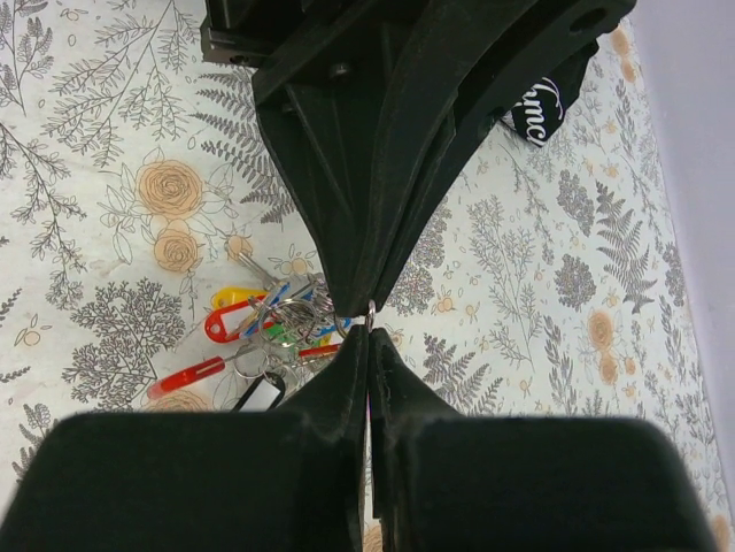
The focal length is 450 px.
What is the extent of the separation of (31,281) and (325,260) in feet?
0.633

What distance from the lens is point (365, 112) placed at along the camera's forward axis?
5.02 inches

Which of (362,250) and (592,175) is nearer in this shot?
(362,250)

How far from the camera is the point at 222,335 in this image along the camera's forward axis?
11.36 inches

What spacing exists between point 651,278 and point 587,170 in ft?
0.501

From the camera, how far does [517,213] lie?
1.430 feet

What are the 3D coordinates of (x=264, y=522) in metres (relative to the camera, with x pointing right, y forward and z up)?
(-0.007, 0.030, -0.016)

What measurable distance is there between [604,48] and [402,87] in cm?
59.4

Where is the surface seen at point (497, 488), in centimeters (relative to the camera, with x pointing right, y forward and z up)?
(0.9, 3.1, -1.4)

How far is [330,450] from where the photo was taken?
44 mm

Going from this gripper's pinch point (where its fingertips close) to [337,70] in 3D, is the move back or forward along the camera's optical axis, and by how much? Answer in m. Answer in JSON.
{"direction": "back", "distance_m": 0.026}

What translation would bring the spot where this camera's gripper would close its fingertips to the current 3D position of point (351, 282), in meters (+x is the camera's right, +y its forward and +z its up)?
(-0.006, 0.000, 0.018)

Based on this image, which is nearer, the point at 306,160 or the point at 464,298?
the point at 306,160

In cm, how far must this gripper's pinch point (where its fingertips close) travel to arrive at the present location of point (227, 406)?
17.4

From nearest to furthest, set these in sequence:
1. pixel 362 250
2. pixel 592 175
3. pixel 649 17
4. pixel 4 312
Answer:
pixel 362 250 < pixel 4 312 < pixel 592 175 < pixel 649 17

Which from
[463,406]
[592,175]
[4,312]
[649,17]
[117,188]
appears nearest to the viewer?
[4,312]

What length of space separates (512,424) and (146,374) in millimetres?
277

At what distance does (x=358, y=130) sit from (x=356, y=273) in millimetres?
44

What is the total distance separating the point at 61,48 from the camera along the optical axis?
10.69 inches

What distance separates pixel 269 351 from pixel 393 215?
0.643 feet

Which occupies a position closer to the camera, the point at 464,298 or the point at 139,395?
the point at 139,395

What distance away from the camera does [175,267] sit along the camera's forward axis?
28.3 centimetres

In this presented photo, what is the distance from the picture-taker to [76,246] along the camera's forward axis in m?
0.259

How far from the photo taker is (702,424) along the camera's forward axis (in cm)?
53.0

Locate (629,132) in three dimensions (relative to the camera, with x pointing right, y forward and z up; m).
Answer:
(0.322, 0.555, 0.185)

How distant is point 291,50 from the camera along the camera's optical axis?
0.124m

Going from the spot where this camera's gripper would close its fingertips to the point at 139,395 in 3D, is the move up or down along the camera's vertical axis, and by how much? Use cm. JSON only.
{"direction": "down", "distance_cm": 4.8}
